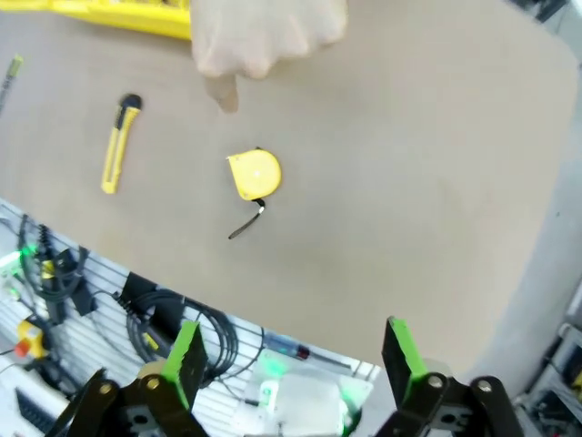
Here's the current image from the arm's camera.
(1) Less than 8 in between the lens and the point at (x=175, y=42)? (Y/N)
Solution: N.
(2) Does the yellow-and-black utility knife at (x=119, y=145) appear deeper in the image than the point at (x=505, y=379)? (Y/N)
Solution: N.
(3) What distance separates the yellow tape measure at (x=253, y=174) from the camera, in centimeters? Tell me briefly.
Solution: The distance between the lens and the yellow tape measure at (x=253, y=174) is 39.5 cm.
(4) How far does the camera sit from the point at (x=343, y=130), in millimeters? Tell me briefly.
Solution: Looking through the camera, the point at (x=343, y=130) is about 399 mm away.
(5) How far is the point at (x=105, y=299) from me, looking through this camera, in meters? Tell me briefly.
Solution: The camera is separated from the point at (x=105, y=299) by 0.633 m.
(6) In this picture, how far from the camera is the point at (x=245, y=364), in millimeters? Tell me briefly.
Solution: The point at (x=245, y=364) sits 633 mm from the camera.
